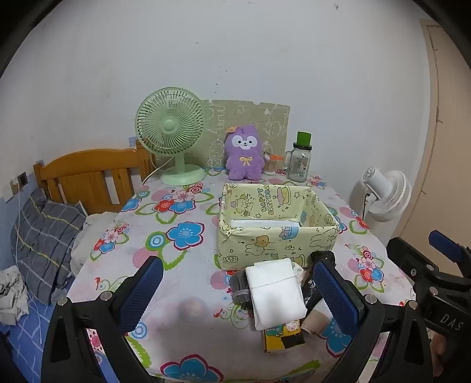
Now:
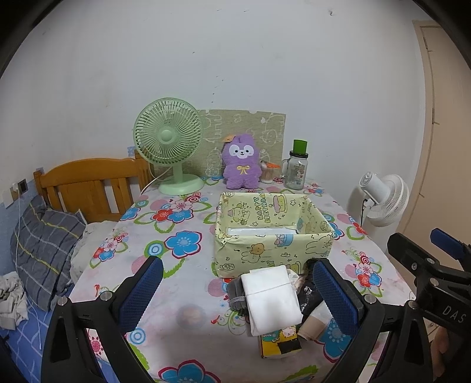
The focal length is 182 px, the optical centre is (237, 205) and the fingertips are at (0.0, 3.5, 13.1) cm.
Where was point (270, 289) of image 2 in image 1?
[274, 283]
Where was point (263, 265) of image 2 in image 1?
[267, 258]
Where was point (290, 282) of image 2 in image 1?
[294, 275]
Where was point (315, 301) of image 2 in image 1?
[318, 296]
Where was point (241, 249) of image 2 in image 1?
[245, 241]
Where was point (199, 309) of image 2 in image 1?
[201, 302]
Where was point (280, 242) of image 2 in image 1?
[285, 234]
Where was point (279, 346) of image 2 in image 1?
[283, 340]
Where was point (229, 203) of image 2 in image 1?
[233, 194]
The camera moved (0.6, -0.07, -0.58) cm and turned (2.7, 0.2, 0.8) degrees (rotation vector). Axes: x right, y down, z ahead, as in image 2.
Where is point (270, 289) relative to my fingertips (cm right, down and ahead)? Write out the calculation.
Same point in image 1: (274, 283)
Lens distortion: small
Corrected for the turn = (274, 283) rotated by (-2.7, -0.2, -0.8) degrees = (275, 293)
Disparity in x = 275 - 270 = 5 px, too small to triangulate
Depth ≈ 21.9 cm
Right of the camera ≈ 4.4 cm
Down from the camera ≈ 11.0 cm
Offset = (right, down, depth) - fingertips = (4.4, 11.0, 21.9) - (0.0, 3.5, 13.1) = (4.4, 7.5, 8.8) cm
Between the fingers? no
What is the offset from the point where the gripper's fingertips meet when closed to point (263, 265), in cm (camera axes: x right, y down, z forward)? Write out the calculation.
Same point in image 1: (267, 258)
Lens distortion: small
Corrected for the turn = (267, 258) rotated by (-2.7, -0.2, -0.8) degrees = (268, 267)
Disparity in x = 268 - 263 = 5 px, too small to triangulate
Depth ≈ 28.9 cm
Right of the camera ≈ 4.3 cm
Down from the camera ≈ 9.9 cm
Offset = (right, down, depth) - fingertips = (4.3, 9.9, 28.9) - (0.0, 3.5, 13.1) = (4.3, 6.4, 15.8) cm
Between the fingers? no
